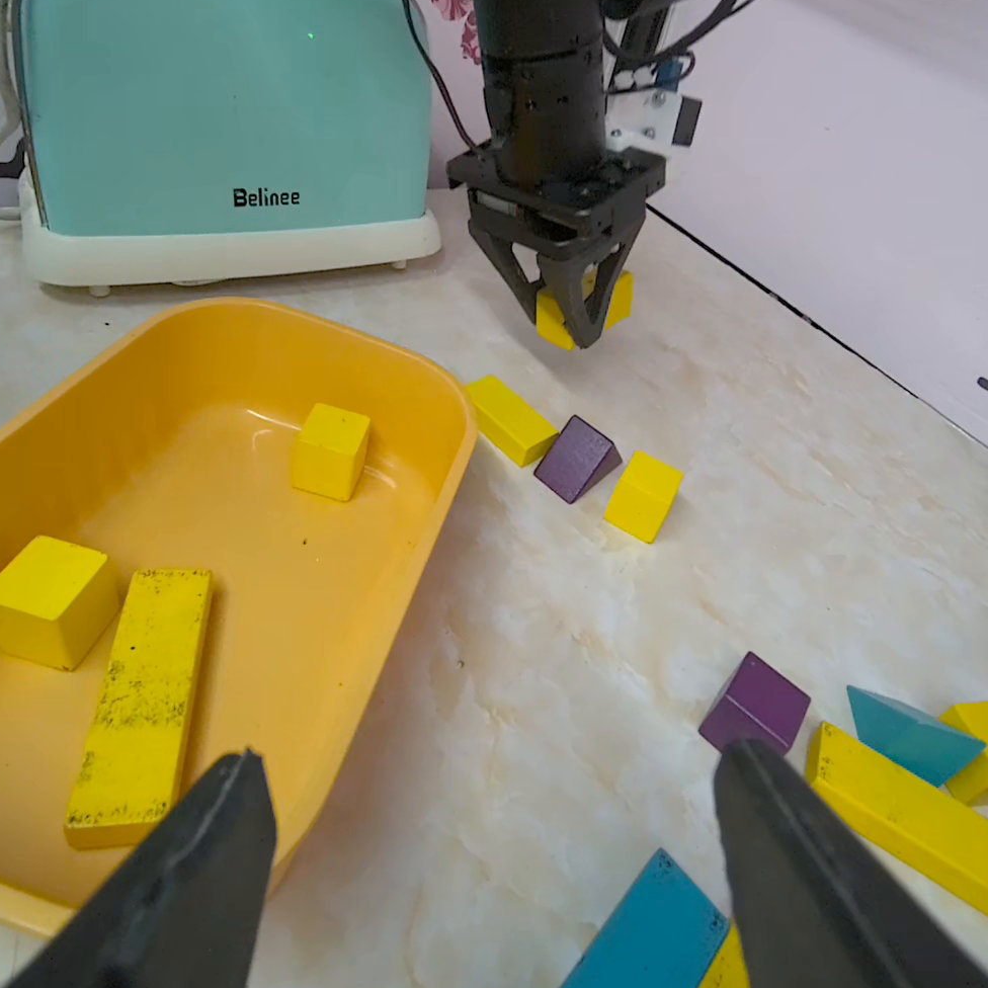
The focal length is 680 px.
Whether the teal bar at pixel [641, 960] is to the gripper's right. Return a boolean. true
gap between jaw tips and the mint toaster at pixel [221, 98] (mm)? 410 millimetres
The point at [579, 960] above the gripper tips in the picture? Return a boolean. false
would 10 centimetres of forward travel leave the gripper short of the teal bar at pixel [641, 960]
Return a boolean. false
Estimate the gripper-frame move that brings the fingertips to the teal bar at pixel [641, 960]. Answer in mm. right 46 millimetres, down 157 millimetres and forward 57 millimetres
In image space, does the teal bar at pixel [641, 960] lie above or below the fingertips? below
